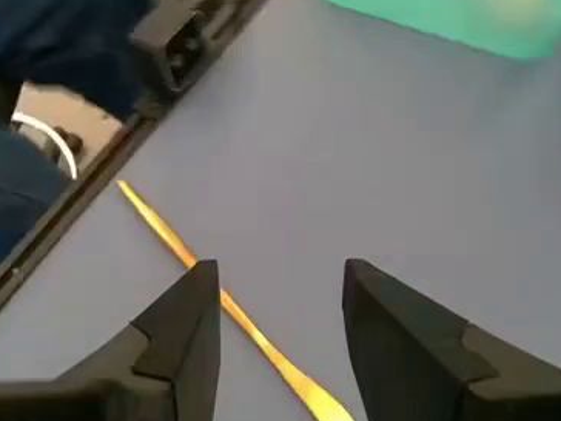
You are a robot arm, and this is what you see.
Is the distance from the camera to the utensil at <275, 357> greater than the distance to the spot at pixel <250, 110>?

No.

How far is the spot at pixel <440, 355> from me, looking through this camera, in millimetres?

About 69 mm.

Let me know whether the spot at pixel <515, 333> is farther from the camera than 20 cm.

Yes.

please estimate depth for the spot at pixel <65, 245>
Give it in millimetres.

About 308 mm.

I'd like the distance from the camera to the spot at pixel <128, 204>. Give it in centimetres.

About 32.1 cm.

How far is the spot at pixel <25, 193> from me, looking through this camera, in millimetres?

About 434 mm.

